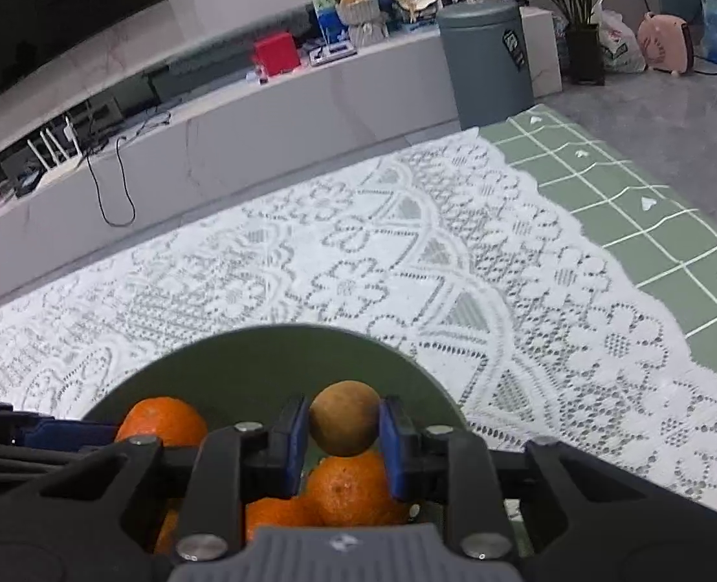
Operator: Is the spot at <43, 328> nearer than 610 mm to the camera or not? (yes/no)
Robot: Yes
Operator: Where along the depth axis is the spot at <123, 13>, counting from the camera (millimetres)?
Robot: About 1283 mm
Operator: Give the depth of the spot at <355, 268> relative to the camera. In millimetres, please.
Robot: About 373 mm
Operator: If I'm looking through this camera, how far away is the spot at <155, 513> (millimetres)?
Robot: About 75 mm
Operator: Please compare the spot at <257, 396> and the spot at <520, 471> and say which is nearer to the camera.
Robot: The spot at <520, 471>
Operator: Report the point-to-point distance between the spot at <520, 471> and the spot at <155, 513>. In millimetres, please.
Robot: About 69 mm
